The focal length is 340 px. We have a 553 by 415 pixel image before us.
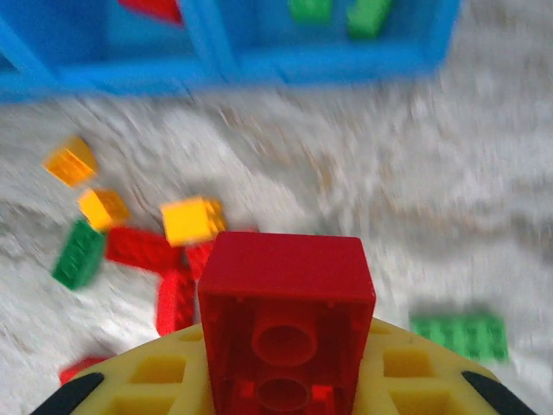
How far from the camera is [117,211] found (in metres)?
0.309

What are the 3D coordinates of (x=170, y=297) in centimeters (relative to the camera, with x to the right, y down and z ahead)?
(-9.0, 7.5, 28.2)

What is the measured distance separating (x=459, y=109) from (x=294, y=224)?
0.530 feet

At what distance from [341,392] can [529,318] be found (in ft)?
0.907

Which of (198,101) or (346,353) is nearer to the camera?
(346,353)

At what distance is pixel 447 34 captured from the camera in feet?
0.657

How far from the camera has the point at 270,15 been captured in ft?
0.954

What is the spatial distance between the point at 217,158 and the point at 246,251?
25.3cm

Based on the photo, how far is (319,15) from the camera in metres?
0.271

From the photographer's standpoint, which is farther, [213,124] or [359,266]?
[213,124]

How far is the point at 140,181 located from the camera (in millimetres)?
322

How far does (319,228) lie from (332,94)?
0.114m

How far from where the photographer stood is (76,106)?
0.335 metres

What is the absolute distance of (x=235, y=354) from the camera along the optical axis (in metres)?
0.063

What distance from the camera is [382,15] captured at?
24.6 centimetres

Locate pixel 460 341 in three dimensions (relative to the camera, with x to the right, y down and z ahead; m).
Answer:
(0.136, 0.100, 0.249)

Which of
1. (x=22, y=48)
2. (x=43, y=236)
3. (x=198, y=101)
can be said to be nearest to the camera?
(x=22, y=48)
